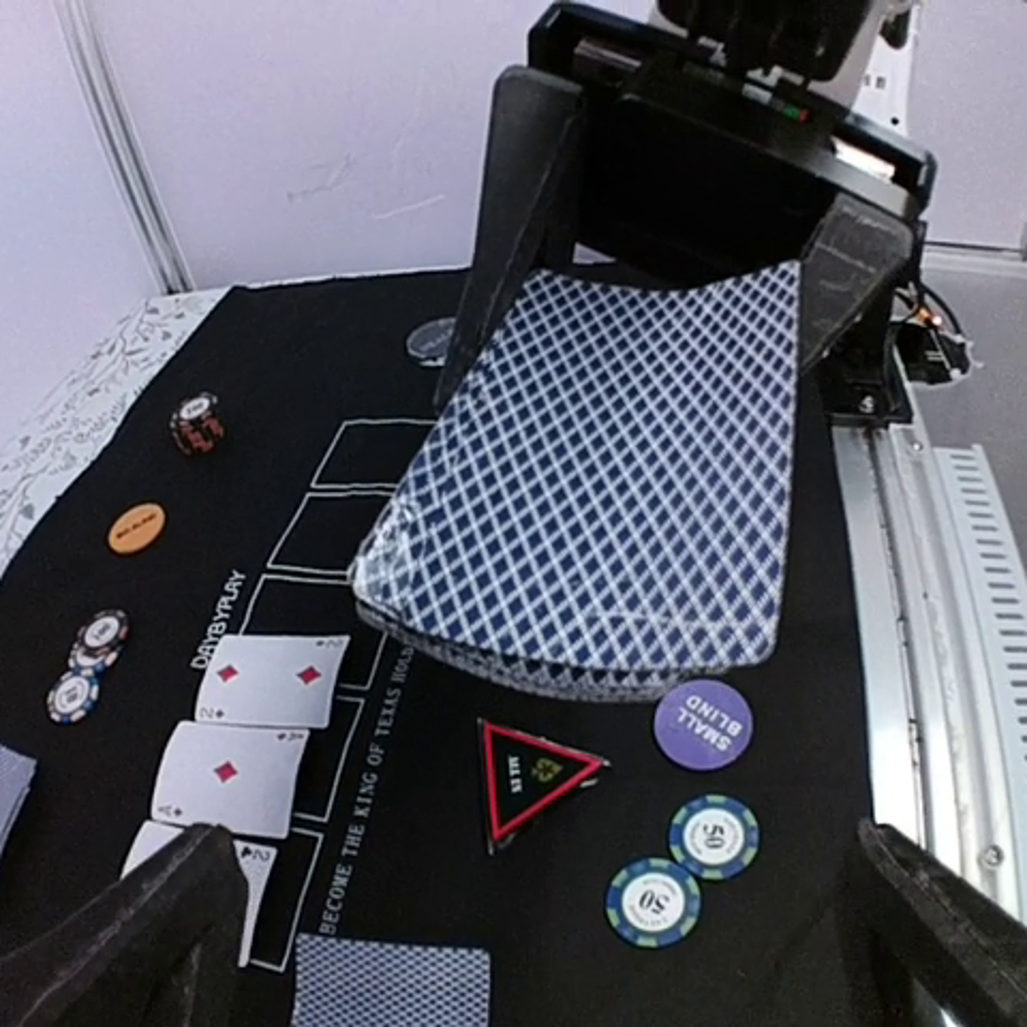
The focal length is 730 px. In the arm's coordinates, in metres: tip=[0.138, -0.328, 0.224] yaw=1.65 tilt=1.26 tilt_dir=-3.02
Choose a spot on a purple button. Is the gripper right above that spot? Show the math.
Purple button: pixel (702, 722)
Going straight down, the gripper lands at: (601, 1023)
Offset right in the picture ≈ 0.053 m
Offset up in the picture ≈ 0.136 m
Picture right, in the arm's axes = (cos(yaw), sin(yaw)) = (cos(1.65), sin(1.65)) = (-0.079, 0.997)
Picture up, in the arm's axes = (-sin(yaw), cos(yaw)) = (-0.997, -0.079)
Move = offset right × picture right + offset up × picture up = 0.053 × (-0.079, 0.997) + 0.136 × (-0.997, -0.079) = (-0.140, 0.042) m
Goal = tip + move = (0.138, -0.328) + (-0.140, 0.042) = (-0.002, -0.286) m
Length of the move = √((-0.140)² + 0.042²) = 0.146 m
Lined up (within 0.02 m)? 0.146 ≥ 0.02, so no
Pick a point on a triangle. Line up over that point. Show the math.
Triangle: pixel (531, 771)
Going straight down, the gripper lands at: (601, 1023)
Offset right in the picture ≈ -0.029 m
Offset up in the picture ≈ 0.119 m
Picture right, in the arm's axes = (cos(yaw), sin(yaw)) = (cos(1.65), sin(1.65)) = (-0.079, 0.997)
Picture up, in the arm's axes = (-sin(yaw), cos(yaw)) = (-0.997, -0.079)
Move = offset right × picture right + offset up × picture up = -0.029 × (-0.079, 0.997) + 0.119 × (-0.997, -0.079) = (-0.116, -0.038) m
Goal = tip + move = (0.138, -0.328) + (-0.116, -0.038) = (0.022, -0.366) m
Length of the move = √((-0.116)² + (-0.038)²) = 0.122 m
Already lined up (within 0.02 m)? 0.122 ≥ 0.02, so no
